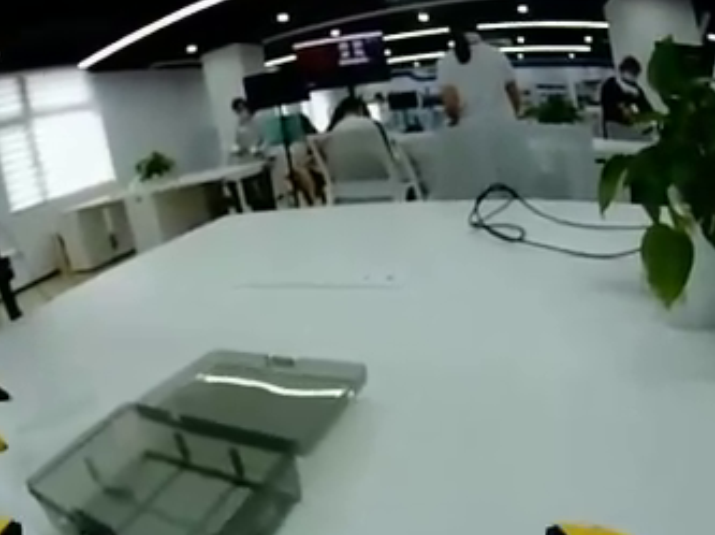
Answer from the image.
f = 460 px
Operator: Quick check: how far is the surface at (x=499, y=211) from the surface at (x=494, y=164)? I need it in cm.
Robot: About 25.2 cm
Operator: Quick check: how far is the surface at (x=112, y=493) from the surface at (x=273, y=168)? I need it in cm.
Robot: About 417.8 cm
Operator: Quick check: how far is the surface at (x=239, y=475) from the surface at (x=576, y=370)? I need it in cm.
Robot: About 30.4 cm
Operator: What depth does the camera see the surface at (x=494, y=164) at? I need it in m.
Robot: About 1.188 m
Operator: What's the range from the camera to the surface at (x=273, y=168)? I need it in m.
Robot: About 4.254 m
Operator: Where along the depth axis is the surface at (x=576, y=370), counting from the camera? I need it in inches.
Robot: About 14.8 in
